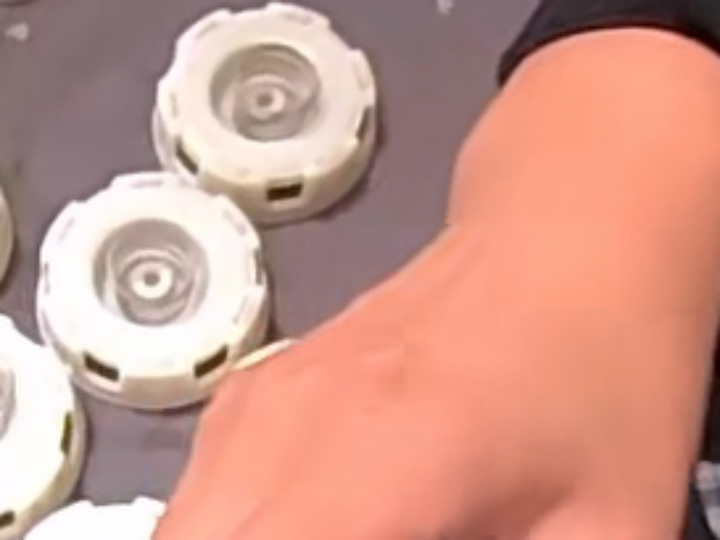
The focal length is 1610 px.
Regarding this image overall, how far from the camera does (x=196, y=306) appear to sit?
0.431m

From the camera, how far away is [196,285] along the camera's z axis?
0.433 metres

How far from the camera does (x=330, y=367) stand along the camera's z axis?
25.0cm

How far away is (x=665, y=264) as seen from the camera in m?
0.274

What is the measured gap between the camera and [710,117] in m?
0.290

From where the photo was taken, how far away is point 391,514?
23.3 cm

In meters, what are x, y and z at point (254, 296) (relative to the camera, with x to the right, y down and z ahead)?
(-0.028, 0.007, 0.432)

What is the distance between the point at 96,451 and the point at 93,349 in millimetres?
28

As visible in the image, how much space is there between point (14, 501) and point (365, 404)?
0.619 feet

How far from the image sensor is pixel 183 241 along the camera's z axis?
1.428 feet

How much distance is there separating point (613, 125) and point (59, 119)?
0.222m

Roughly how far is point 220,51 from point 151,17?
0.038 m

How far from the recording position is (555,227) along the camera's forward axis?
0.918 ft

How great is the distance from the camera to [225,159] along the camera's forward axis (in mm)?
445

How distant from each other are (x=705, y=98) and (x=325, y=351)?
0.087 m

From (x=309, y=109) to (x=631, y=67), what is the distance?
6.54 inches

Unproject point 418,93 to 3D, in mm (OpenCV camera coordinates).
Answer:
(17, -53, 487)

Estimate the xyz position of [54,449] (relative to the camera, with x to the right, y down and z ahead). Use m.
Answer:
(-0.079, 0.046, 0.410)
